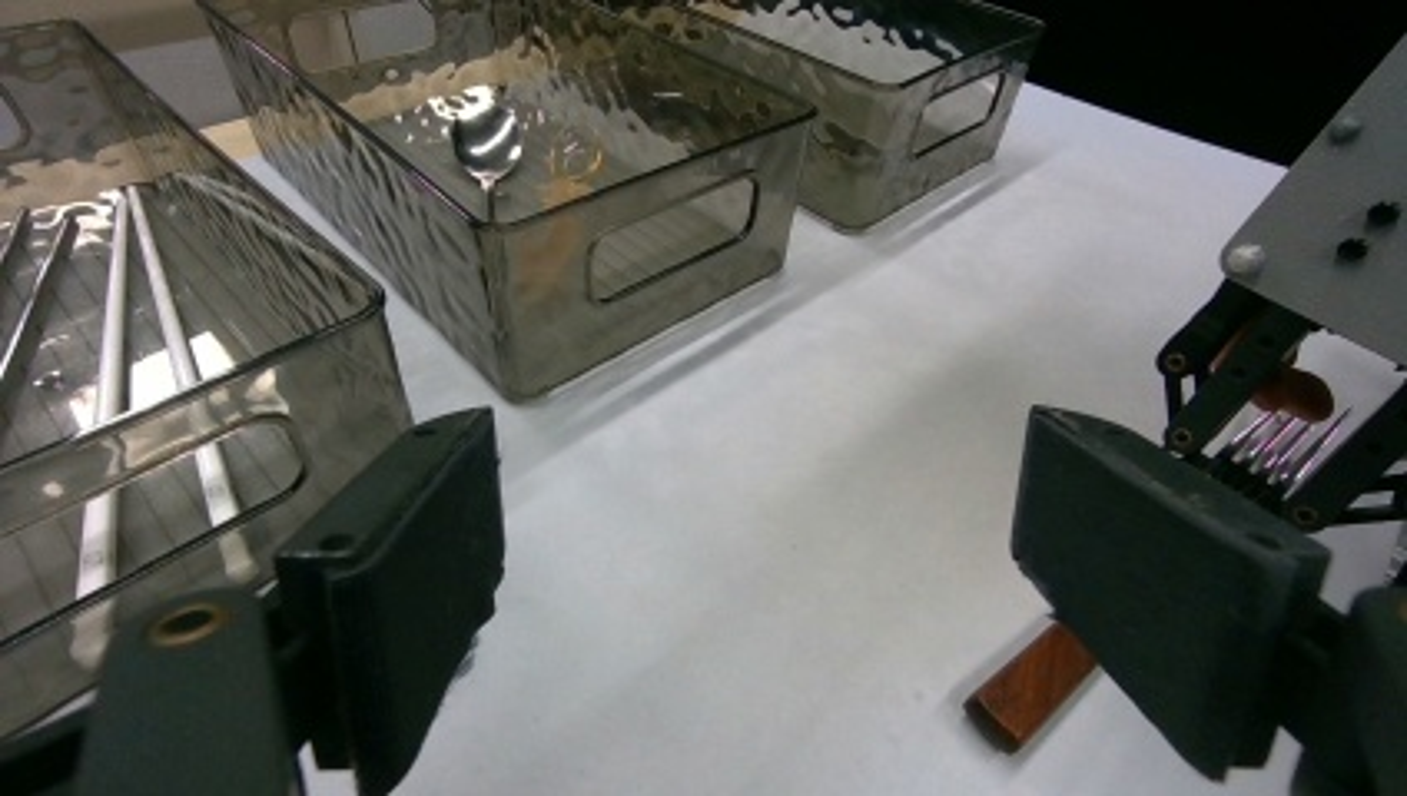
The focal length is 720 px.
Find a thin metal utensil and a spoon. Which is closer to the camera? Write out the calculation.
Thin metal utensil: at (177, 339), depth ≈ 26.8 cm
Spoon: at (486, 131), depth ≈ 37.1 cm
Compare the depths: 26.8 < 37.1
Closer to the camera: thin metal utensil
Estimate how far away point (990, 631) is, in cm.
21.4
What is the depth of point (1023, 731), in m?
0.19
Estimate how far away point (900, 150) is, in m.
0.35
